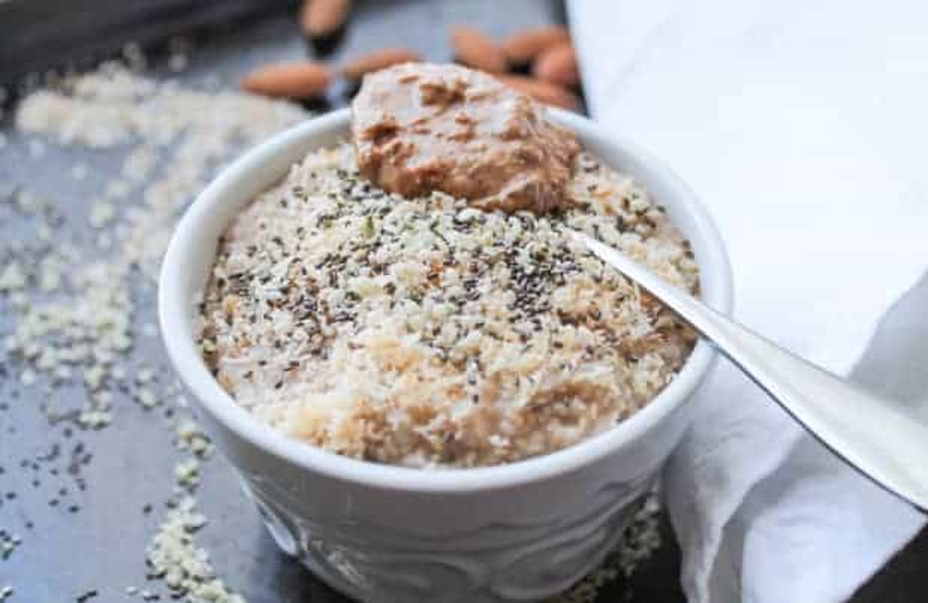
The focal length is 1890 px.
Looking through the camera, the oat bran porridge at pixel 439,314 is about 34.2 cm away.
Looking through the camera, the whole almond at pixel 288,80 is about 49.8 cm away.
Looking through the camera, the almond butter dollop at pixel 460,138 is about 37.1 cm away.
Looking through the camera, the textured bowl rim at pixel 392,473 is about 32.3 cm away.
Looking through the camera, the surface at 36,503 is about 39.2 cm away.
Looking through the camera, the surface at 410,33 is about 53.0 cm away.
